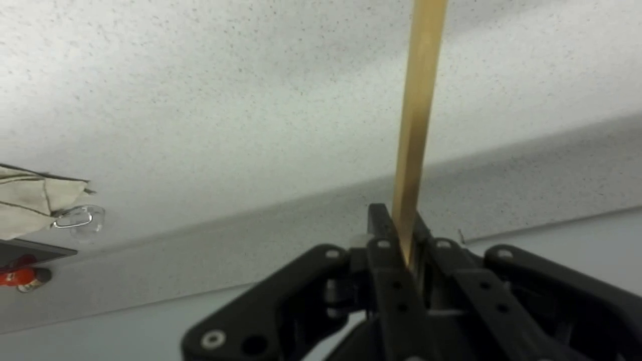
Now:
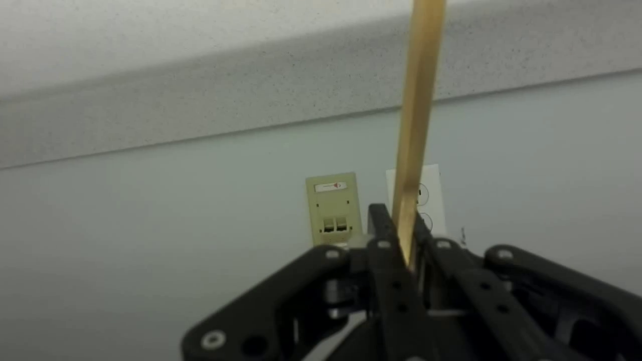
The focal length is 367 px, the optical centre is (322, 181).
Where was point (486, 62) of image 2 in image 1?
[560, 192]
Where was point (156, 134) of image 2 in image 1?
[239, 275]
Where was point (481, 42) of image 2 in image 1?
[551, 174]
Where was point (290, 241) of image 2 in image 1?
out of view
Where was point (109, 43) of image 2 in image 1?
[212, 197]
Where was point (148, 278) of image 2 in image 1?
out of view
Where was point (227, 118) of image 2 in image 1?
hidden
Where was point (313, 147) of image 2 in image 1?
hidden
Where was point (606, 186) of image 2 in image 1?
out of view
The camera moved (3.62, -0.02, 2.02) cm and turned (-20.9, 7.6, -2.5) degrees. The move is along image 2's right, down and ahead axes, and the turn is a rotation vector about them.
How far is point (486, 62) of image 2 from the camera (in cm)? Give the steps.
In image 1: (560, 192)
Lens distortion: small
Corrected for the turn = (560, 192) rotated by (20.9, -7.6, 2.5) degrees = (508, 67)
Parallax in x = 508 - 486 = 22 px
Pixels from centre = 508 - 322 = 186 px
Depth = (focal length * move right - pixels from centre * move ahead) / parallax = (367 * 3.62 - 186 * 2.02) / 22 = (1328.54 - 375.72) / 22 = 952.82 / 22 = 43.3 cm
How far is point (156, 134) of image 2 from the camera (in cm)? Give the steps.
In image 1: (239, 275)
Lens distortion: small
Corrected for the turn = (239, 275) rotated by (20.9, -7.6, 2.5) degrees = (187, 135)
Parallax in x = 187 - 156 = 31 px
Pixels from centre = 187 - 322 = -135 px
Depth = (focal length * move right - pixels from centre * move ahead) / parallax = (367 * 3.62 - (-135) * 2.02) / 31 = (1328.54 - (-272.7)) / 31 = 1601.24 / 31 = 51.7 cm
